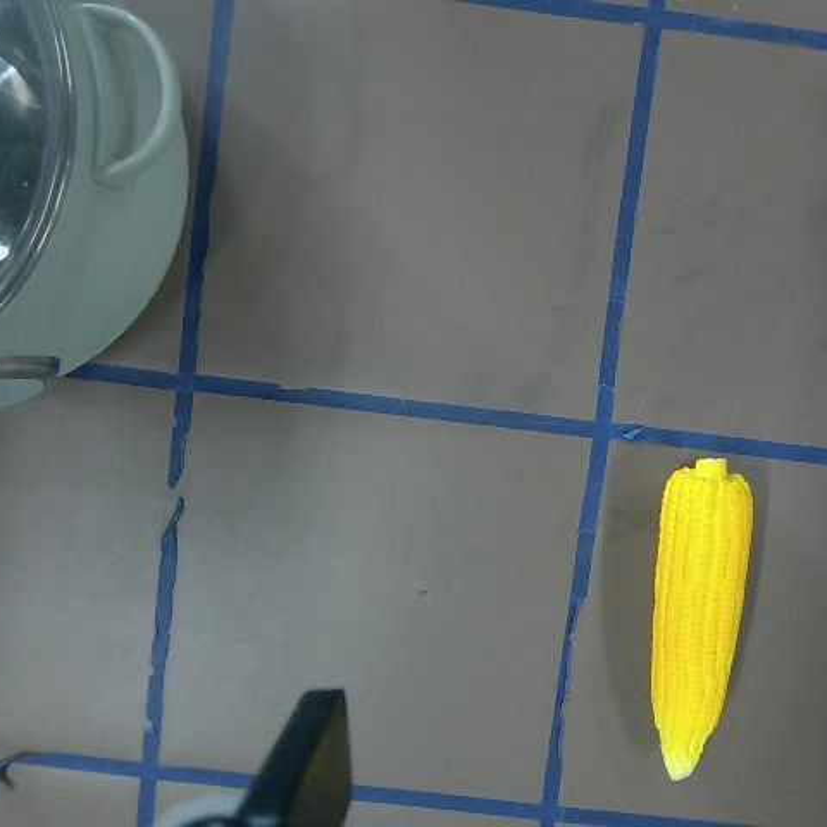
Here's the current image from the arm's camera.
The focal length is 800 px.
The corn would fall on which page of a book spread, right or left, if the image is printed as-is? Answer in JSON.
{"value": "right"}
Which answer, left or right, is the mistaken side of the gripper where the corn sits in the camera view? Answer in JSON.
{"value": "left"}
